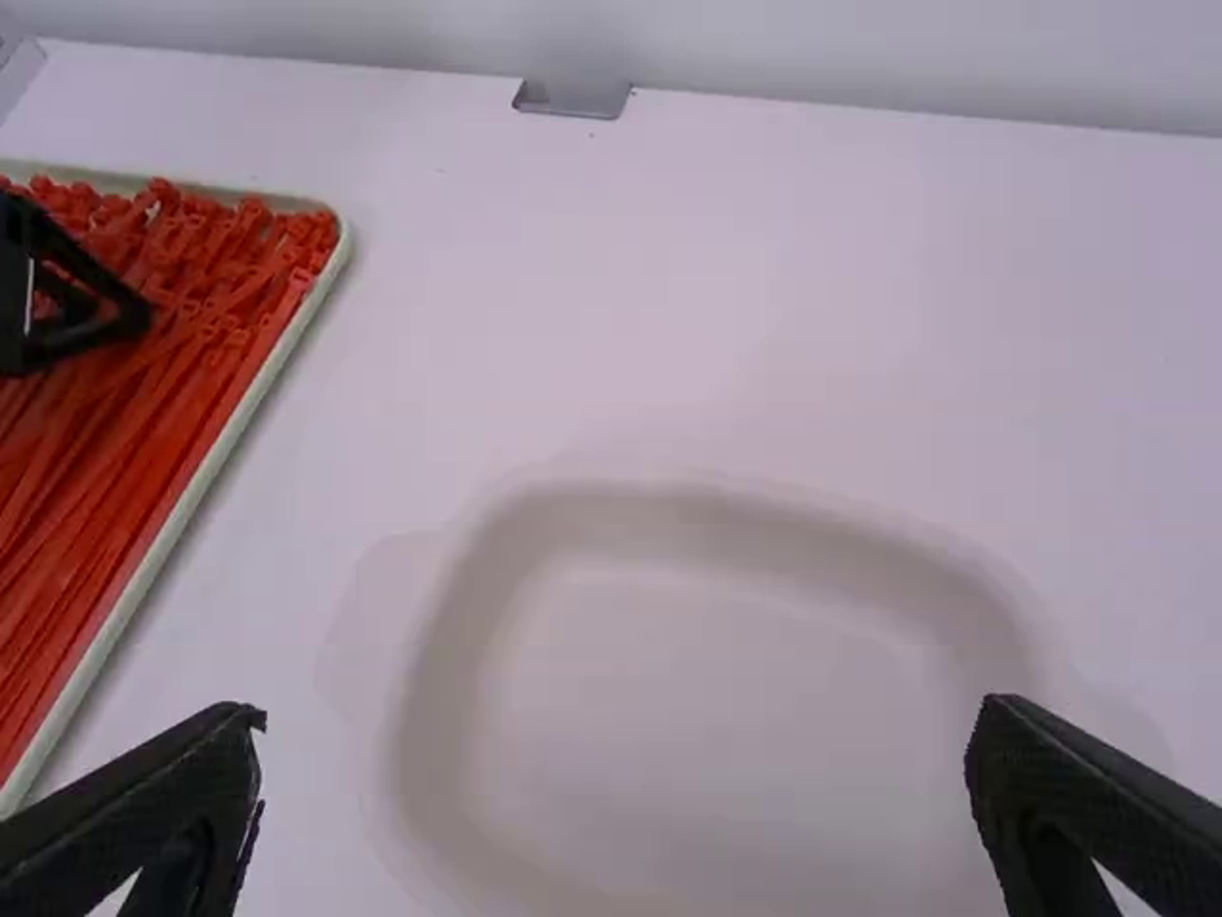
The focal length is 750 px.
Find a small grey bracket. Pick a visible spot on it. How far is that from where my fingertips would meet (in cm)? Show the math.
Where the fingertips would meet: pixel (618, 742), depth ≈ 9.5 cm
Small grey bracket: pixel (575, 100), depth ≈ 43.1 cm
Forward = object depth − fingertip depth = 43.1 − 9.5 = 33.6 cm
Right of the fingertips ≈ -2.3 cm
Down from the fingertips ≈ -24.7 cm
Total distance = √(forward² + right² + down²) = √(33.6² + (-2.3)² + (-24.7)²) = 41.8 cm
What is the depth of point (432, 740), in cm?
23.6
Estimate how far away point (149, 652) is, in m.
0.275
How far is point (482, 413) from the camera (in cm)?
31.8
